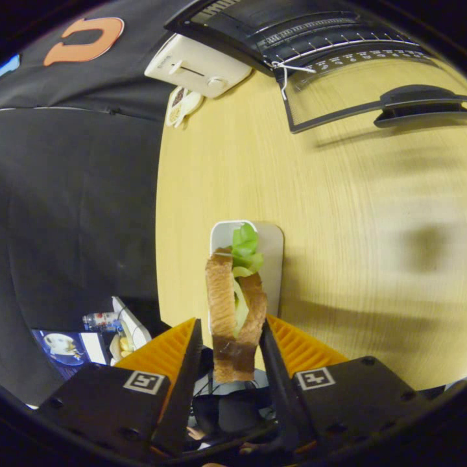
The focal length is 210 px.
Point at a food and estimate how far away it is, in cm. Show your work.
Pixel: (233, 316)
Opposite edges: (208, 305), (267, 300)
Size in the image = sqrt((267 - 208)^2 + (305 - 300)^2) = 59 px
Real size ≈ 3.7 cm
Depth = focal length * real size / size in the image = 210 * 3.7 / 59 = 13.2 cm
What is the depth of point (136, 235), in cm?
84.7
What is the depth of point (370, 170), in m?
0.152
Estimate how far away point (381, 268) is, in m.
0.149
